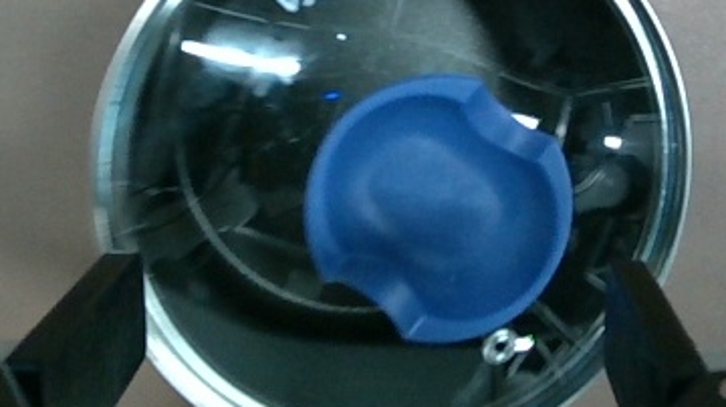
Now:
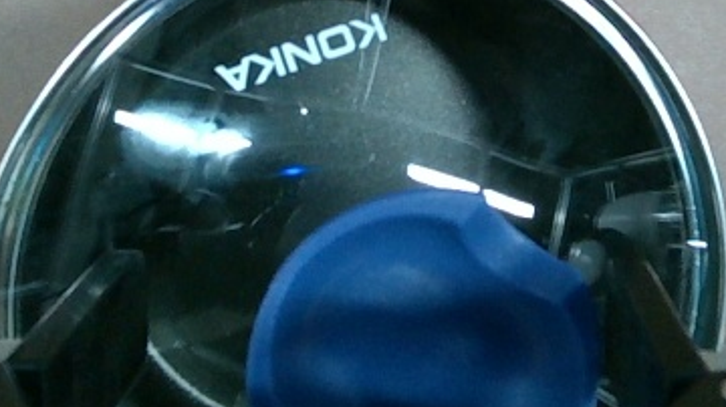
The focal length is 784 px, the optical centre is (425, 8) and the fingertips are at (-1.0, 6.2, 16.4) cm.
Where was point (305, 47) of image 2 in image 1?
out of view
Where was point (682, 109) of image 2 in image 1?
[650, 30]
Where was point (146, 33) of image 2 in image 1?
out of view
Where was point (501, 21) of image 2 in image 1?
out of view
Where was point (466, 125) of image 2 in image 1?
[481, 51]
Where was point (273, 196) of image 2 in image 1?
[318, 111]
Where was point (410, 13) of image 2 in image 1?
out of view
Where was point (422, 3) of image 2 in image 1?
out of view
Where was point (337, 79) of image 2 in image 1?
[370, 9]
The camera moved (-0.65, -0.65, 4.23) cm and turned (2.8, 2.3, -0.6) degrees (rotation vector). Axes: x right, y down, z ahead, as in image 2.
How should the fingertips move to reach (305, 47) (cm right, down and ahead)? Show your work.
In image 1: out of view, so can't triangulate
Depth by eye ≈ 20.3 cm
Right of the camera = (x - centre x) * depth / focal length = (305 - 425) * 20.3 / 784 = -3.1 cm
Down from the camera = (y - centre y) * depth / focal length = (47 - 8) * 20.3 / 784 = 1.0 cm
Offset = (right, down, depth) - fingertips = (-3.1, 1.0, 20.3) - (-1.0, 6.2, 16.4) = (-2.1, -5.2, 3.9) cm
Is that point where the fingertips would close? no
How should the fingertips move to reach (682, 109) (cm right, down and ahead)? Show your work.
In image 1: (650, 30)
Lens distortion: small
Without the rotation = (650, 30) rotated by (-2.8, -2.3, 0.6) degrees = (616, 70)
Shift in x = 616 - 682 = -66 px
Pixels from centre = 616 - 425 = 191 px
Depth = (focal length * move right - pixels from centre * move ahead) / shift = (784 * (-0.65) - 191 * 4.23) / (-66) = (-509.6 - 807.93) / (-66) = -1317.53 / (-66) = 20.0 cm
Right of the camera = (x - centre x) * depth / focal length = (682 - 425) * 20.0 / 784 = 6.6 cm
Down from the camera = (y - centre y) * depth / focal length = (109 - 8) * 20.0 / 784 = 2.6 cm
Offset = (right, down, depth) - fingertips = (6.6, 2.6, 20.0) - (-1.0, 6.2, 16.4) = (7.6, -3.6, 3.6) cm
Is that point where the fingertips would close? no
